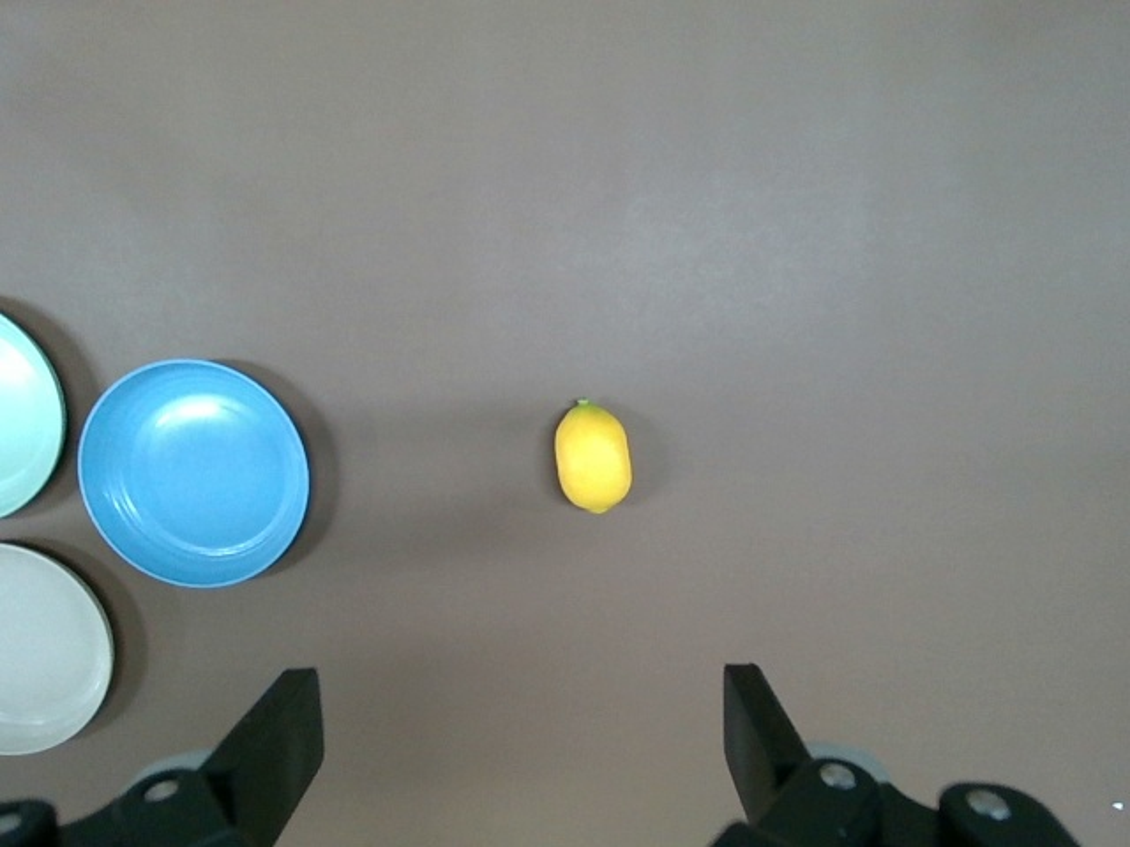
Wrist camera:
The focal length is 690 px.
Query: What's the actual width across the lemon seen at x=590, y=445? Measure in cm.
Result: About 5.7 centimetres
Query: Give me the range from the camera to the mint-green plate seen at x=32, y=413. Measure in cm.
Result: About 57.1 centimetres
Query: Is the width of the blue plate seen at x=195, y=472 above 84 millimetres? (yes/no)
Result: Yes
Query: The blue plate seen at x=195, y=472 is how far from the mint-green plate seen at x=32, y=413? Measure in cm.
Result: About 14.1 centimetres
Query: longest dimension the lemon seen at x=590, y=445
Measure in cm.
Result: About 9.1 centimetres
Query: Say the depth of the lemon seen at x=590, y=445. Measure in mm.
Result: About 526 millimetres
